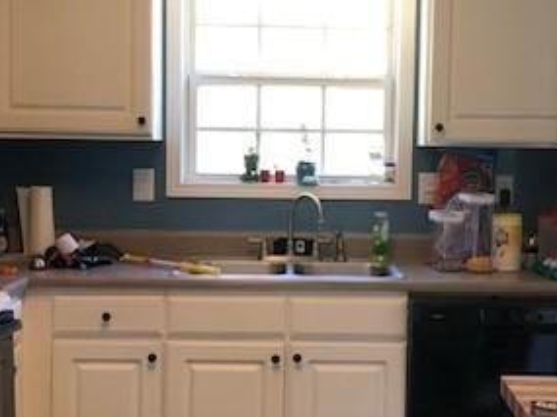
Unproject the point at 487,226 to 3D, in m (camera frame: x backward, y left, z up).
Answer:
(-3.62, -0.81, -0.07)

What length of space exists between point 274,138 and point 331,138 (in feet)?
0.76

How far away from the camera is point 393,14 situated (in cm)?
377

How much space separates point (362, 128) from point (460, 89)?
1.76ft

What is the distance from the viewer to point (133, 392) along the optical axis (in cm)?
324

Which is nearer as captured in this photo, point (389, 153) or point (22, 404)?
point (22, 404)

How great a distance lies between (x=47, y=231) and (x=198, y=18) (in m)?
1.03

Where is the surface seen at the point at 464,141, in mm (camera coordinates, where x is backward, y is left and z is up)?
(-3464, -687, 246)

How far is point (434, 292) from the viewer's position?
3.19 metres

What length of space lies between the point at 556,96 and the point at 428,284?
2.88 feet

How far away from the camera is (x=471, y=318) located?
3176 millimetres

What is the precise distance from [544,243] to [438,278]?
0.56 metres

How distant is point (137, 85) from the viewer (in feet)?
11.4

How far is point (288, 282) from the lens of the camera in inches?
126

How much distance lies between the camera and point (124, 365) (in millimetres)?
3235

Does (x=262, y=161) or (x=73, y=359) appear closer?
(x=73, y=359)

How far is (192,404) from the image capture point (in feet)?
10.6

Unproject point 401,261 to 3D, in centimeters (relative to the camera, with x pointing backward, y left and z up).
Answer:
(-375, -49, -21)

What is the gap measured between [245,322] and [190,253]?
66 cm

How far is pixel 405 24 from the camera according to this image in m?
3.70

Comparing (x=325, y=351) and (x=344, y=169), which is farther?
(x=344, y=169)
